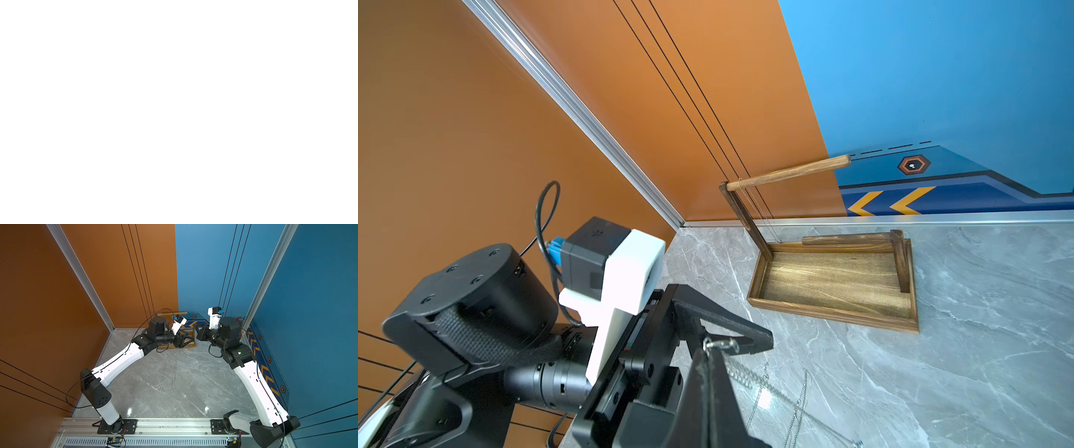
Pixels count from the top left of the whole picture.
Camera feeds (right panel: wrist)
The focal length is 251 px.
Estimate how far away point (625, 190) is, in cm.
87.7
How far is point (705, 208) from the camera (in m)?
0.899
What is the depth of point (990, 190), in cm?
44.4
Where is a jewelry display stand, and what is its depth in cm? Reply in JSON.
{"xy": [830, 312], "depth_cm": 46.4}
